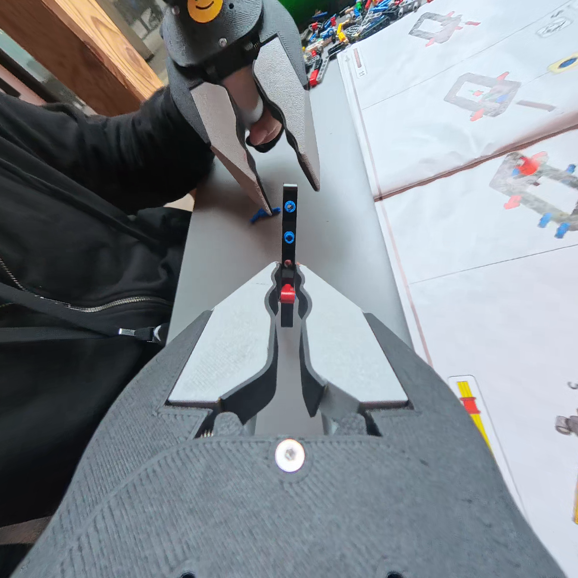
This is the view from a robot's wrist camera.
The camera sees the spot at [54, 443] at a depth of 0.222 meters.
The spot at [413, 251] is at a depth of 0.179 meters.
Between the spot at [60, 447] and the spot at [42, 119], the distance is 0.367 meters.
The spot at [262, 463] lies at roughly 0.049 meters from the camera.
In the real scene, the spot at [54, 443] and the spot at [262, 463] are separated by 0.292 meters, point to point.
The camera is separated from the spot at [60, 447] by 0.227 meters.
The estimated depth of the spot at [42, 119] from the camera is 0.291 meters.
